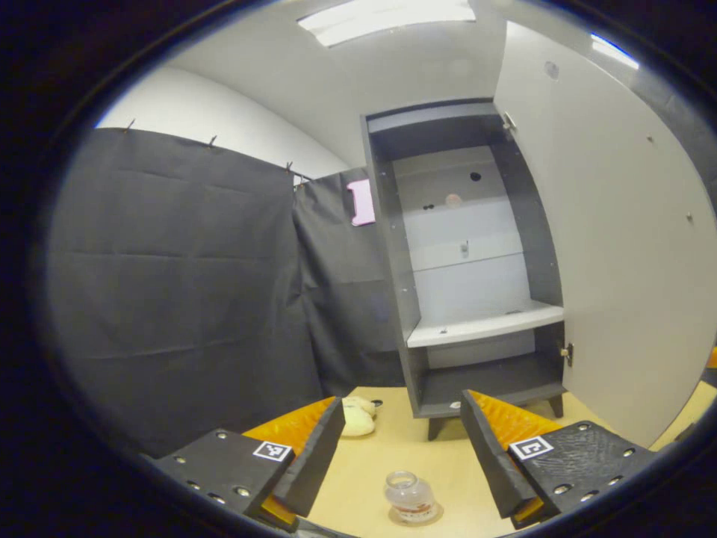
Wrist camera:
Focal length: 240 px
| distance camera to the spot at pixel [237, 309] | 40.9 inches. |
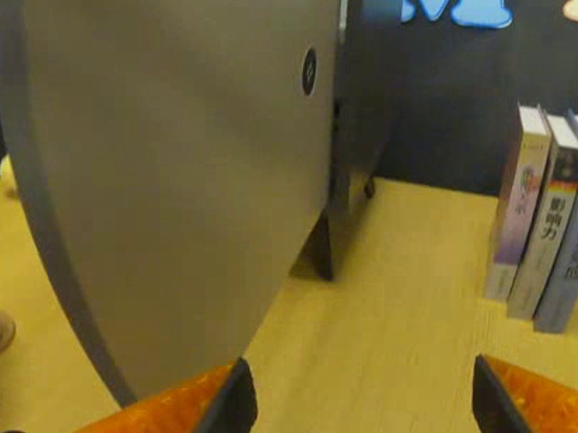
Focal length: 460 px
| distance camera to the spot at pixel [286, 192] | 12.8 inches. |
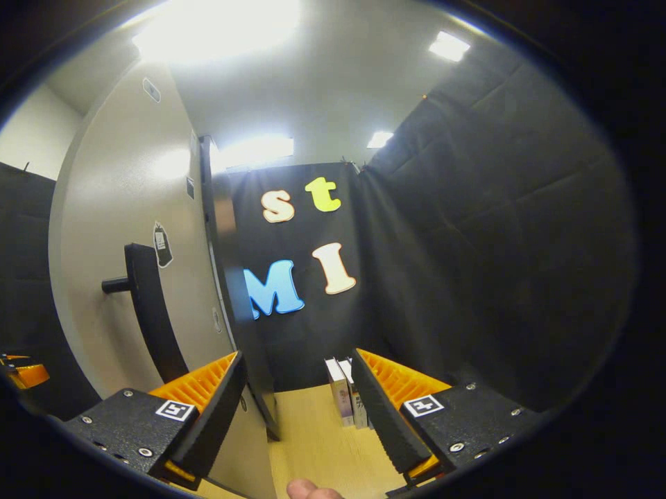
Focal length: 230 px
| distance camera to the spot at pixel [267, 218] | 43.6 inches. |
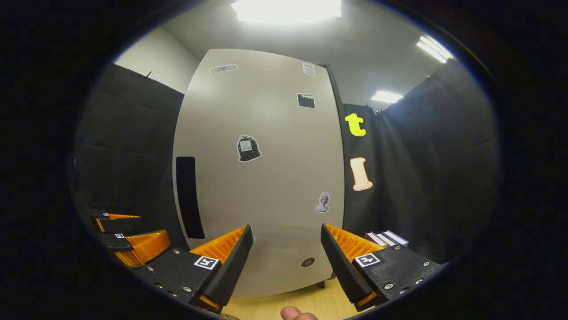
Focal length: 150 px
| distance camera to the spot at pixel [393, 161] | 31.9 inches. |
